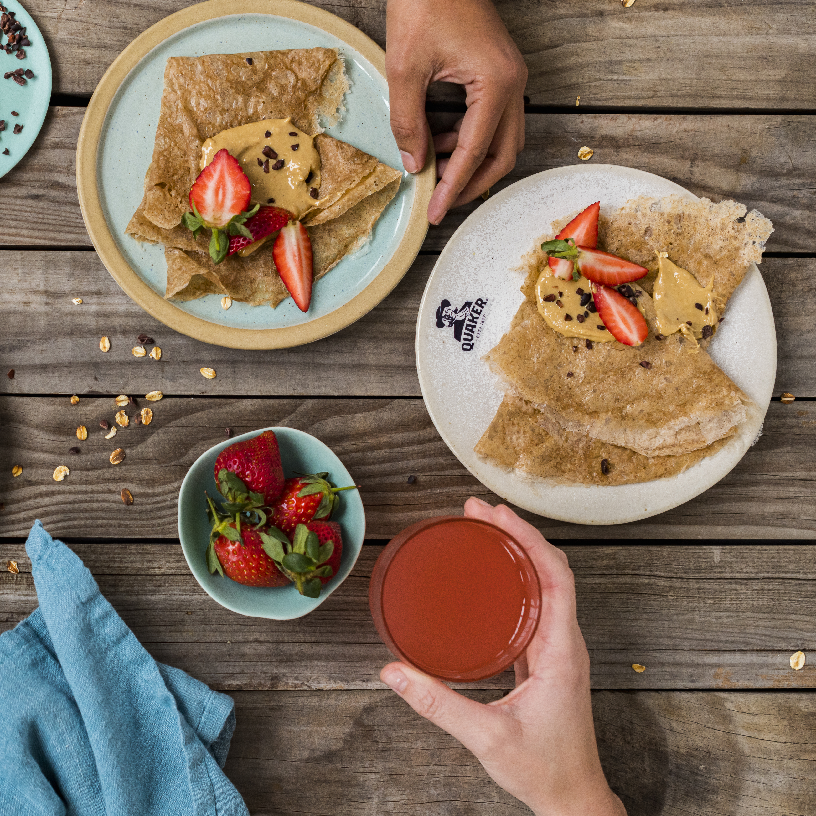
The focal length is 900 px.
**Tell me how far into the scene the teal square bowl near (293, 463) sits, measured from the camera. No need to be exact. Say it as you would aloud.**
fifty-three centimetres

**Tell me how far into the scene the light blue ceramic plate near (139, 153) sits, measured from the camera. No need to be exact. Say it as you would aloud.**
fifty-three centimetres

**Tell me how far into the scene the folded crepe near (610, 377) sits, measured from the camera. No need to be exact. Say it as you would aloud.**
fifty-five centimetres

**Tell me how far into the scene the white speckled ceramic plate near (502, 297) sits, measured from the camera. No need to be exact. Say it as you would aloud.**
fifty-four centimetres

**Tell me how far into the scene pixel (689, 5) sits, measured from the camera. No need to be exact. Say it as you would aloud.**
fifty-seven centimetres

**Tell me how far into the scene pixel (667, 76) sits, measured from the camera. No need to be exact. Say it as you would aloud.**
fifty-seven centimetres

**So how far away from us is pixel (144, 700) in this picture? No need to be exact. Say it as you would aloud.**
fifty-four centimetres

